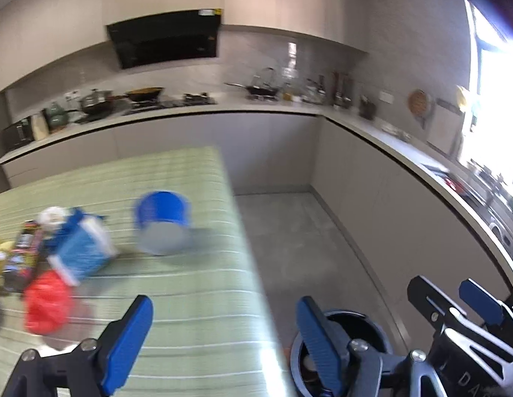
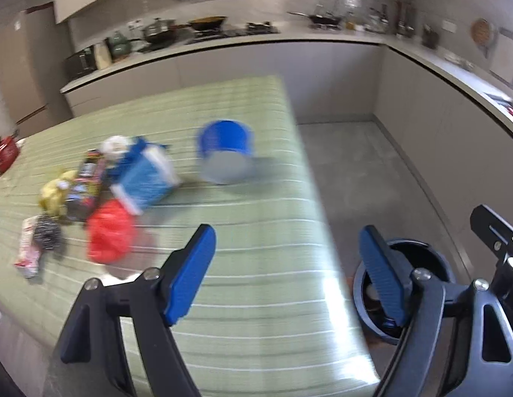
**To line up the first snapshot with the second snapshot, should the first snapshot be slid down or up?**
up

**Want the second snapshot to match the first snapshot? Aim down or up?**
up

